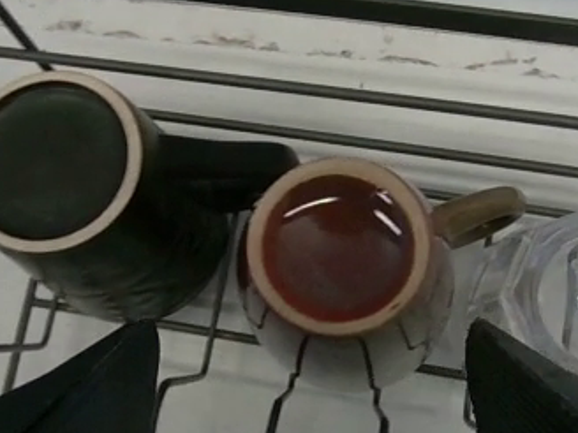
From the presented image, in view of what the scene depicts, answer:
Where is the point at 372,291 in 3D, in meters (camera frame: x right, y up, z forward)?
(0.019, -0.017, 0.156)

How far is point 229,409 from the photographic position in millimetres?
260

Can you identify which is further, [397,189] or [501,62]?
[501,62]

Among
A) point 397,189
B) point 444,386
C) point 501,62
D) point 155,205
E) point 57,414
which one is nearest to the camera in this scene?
point 57,414

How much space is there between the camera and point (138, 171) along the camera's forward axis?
178 millimetres

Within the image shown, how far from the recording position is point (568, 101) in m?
0.267

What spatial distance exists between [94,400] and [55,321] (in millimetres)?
182

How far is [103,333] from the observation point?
273mm

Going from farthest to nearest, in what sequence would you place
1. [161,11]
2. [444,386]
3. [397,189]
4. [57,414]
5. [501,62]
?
[161,11]
[501,62]
[444,386]
[397,189]
[57,414]

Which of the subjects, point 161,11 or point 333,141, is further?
point 161,11

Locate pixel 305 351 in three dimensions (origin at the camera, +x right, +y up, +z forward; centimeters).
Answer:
(0.4, -3.3, 16.7)

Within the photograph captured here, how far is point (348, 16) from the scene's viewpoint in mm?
173

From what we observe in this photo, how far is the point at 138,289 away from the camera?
0.213 meters

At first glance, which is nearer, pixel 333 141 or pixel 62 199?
pixel 62 199

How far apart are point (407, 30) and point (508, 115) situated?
5.4cm

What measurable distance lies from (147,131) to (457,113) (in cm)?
13.4

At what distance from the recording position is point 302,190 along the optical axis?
0.534 ft

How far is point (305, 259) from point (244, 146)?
0.063m

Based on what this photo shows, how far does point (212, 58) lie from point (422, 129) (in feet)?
0.301

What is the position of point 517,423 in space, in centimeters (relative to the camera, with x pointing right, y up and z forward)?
(3.6, -3.3, 10.7)

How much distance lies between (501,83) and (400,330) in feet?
0.488

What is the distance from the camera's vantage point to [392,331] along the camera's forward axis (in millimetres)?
160

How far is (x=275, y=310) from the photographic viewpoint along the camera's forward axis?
0.157 metres
